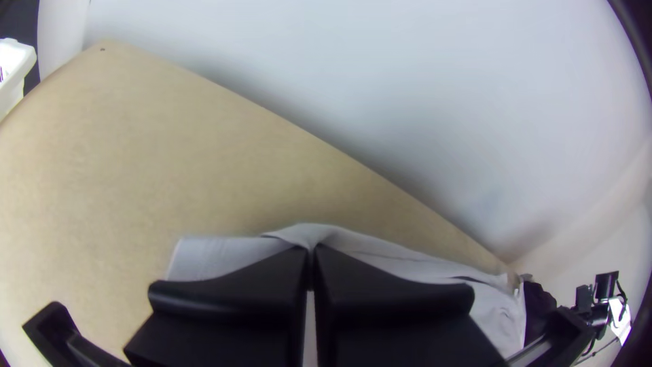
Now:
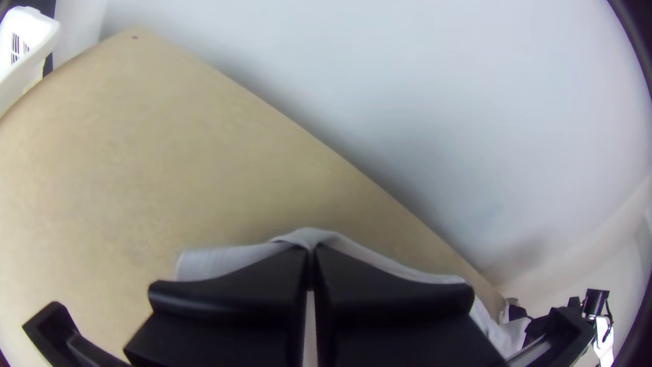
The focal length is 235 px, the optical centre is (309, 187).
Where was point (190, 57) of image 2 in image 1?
[155, 58]
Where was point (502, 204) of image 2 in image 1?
[505, 175]
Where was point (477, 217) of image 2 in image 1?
[480, 192]
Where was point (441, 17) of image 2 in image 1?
out of view
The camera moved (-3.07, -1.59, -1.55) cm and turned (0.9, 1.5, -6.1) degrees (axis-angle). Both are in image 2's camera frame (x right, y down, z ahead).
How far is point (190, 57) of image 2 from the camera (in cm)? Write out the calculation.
Same point in image 1: (155, 58)
Lens distortion: too large to triangulate
Depth: about 20.2 cm
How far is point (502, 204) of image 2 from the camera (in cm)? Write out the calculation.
Same point in image 1: (505, 175)
Lens distortion: too large to triangulate
Depth: about 48.0 cm
